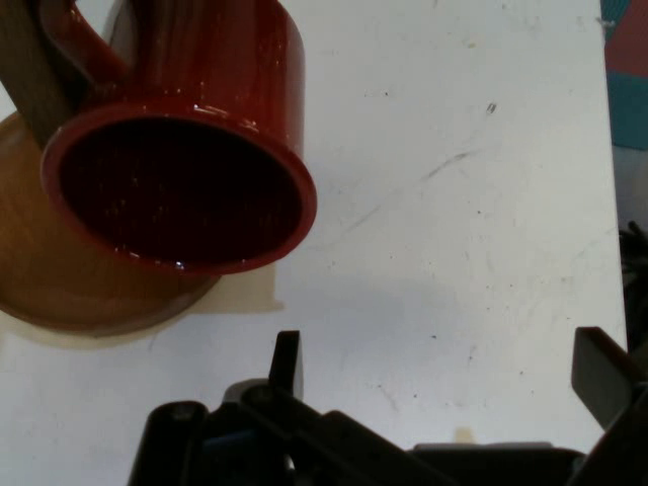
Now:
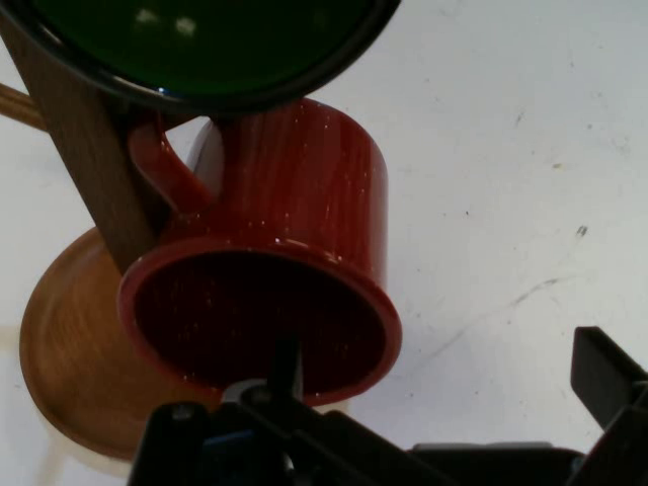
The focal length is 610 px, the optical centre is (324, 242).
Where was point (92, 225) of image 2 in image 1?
[12, 109]
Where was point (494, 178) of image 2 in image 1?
[412, 59]
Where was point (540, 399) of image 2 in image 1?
[447, 260]
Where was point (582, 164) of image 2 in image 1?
[494, 44]
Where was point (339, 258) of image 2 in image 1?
[255, 125]
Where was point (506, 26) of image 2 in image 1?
out of view
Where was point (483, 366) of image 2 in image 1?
[398, 234]
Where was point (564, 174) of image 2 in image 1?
[477, 54]
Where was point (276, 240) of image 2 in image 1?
[195, 106]
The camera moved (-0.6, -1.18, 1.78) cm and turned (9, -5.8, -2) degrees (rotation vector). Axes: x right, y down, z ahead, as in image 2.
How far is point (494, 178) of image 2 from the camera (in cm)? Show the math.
Same point in image 1: (412, 59)
Lens distortion: small
With the camera's turn undone = (412, 59) rotated by (-9, 5.8, 2) degrees = (477, 161)
Disparity in x = 477 - 494 = -17 px
Pixels from centre = 477 - 324 = 153 px
Depth = (focal length × move right - pixels from centre × move ahead) / disparity = (610 × (-0.6) - 153 × 1.78) / (-17) = (-366 - 272.34) / (-17) = -638.34 / (-17) = 37.5 cm
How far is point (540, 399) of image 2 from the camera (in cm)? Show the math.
Same point in image 1: (447, 260)
Lens distortion: small
With the camera's turn undone = (447, 260) rotated by (-9, 5.8, 2) degrees = (513, 365)
Disparity in y = 365 - 399 = -34 px
Pixels from centre = 365 - 242 = 123 px
Depth = (focal length × move down - pixels from centre × move ahead) / disparity = (610 × (-1.18) - 123 × 1.78) / (-34) = (-719.8 - 218.94) / (-34) = -938.74 / (-34) = 27.6 cm
